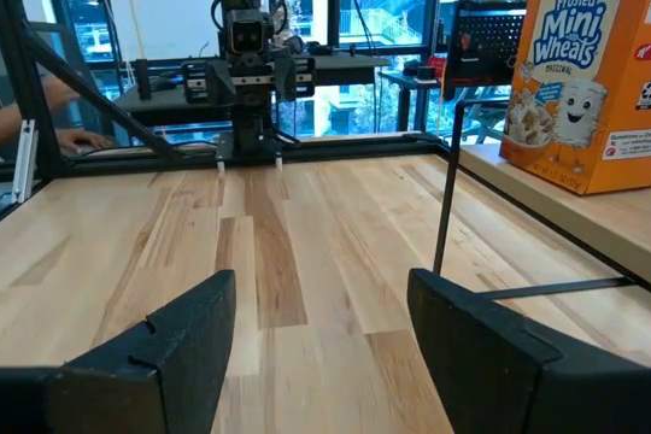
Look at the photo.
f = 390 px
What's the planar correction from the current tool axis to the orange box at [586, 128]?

0.138 meters to the right, then 0.029 meters up

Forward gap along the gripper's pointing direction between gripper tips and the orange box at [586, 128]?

about 0.102 meters

